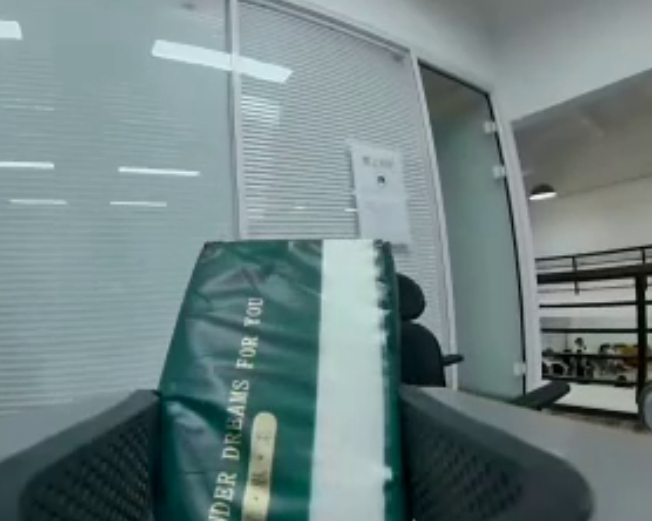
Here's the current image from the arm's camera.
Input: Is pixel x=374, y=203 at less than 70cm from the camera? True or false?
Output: False.
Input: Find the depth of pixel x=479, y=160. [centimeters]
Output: 242.3cm.
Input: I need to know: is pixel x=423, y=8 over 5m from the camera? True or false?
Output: False.
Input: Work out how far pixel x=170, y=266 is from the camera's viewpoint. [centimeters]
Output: 103.3cm.
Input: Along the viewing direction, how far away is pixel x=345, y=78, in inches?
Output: 60.4in.
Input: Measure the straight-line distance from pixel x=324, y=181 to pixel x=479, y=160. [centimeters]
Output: 156.1cm.
